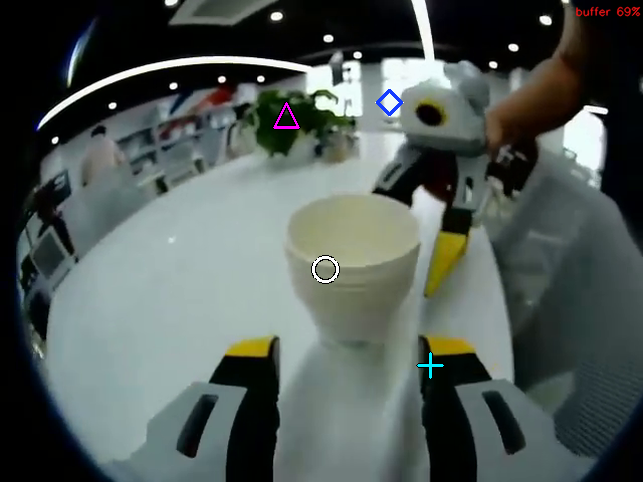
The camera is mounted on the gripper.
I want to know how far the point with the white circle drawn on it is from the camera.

93 mm.

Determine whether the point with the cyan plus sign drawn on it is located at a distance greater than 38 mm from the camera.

Yes.

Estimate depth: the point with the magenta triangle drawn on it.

547 mm.

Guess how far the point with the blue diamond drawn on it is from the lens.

4375 mm.

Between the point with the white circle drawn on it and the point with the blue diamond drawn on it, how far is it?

5717 mm.

